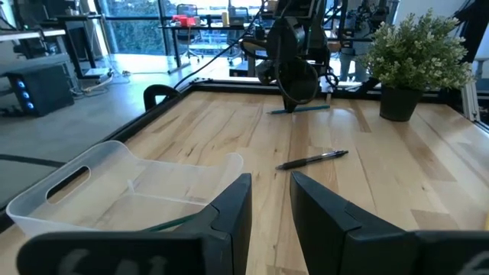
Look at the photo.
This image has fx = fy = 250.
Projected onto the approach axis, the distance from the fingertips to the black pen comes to 27.9 centimeters.
